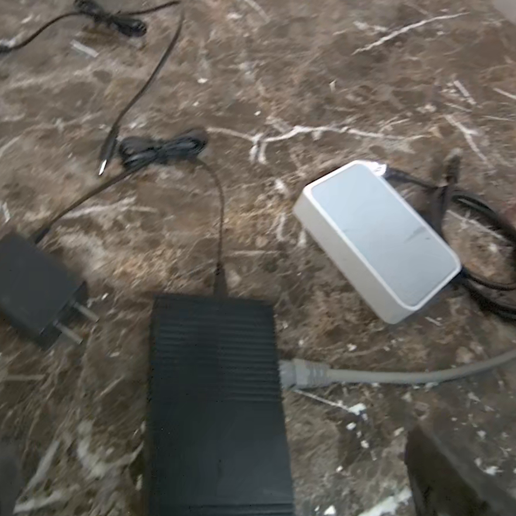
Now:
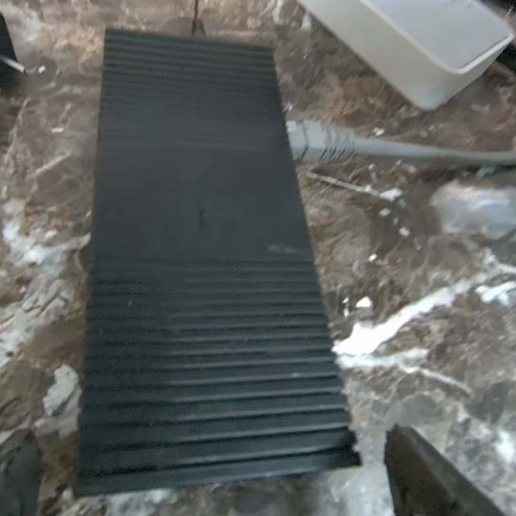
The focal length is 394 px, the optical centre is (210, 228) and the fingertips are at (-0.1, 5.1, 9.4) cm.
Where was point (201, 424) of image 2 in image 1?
out of view
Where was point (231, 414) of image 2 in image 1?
out of view
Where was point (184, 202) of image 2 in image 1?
[207, 453]
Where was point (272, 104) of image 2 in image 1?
[270, 358]
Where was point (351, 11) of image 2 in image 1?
[336, 245]
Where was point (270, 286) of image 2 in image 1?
out of view
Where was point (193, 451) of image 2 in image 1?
out of view
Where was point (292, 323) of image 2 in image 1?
out of view
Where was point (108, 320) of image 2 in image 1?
out of view
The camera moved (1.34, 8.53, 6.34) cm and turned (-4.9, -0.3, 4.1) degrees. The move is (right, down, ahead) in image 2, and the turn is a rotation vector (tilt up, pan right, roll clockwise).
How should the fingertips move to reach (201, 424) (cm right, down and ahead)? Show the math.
In image 1: out of view, so can't triangulate
Depth by eye: about 9.0 cm
Right of the camera: about -0.2 cm
Down from the camera: about 4.2 cm
Offset = (right, down, depth) - fingertips = (-0.2, 4.2, 9.0) - (-0.1, 5.1, 9.4) = (-0.1, -0.9, -0.4) cm
Between the fingers? yes
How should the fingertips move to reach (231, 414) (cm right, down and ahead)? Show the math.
In image 1: out of view, so can't triangulate
Depth by eye: about 9.3 cm
Right of the camera: about 0.5 cm
Down from the camera: about 4.1 cm
Offset = (right, down, depth) - fingertips = (0.5, 4.1, 9.3) - (-0.1, 5.1, 9.4) = (0.6, -1.0, -0.1) cm
Between the fingers? yes
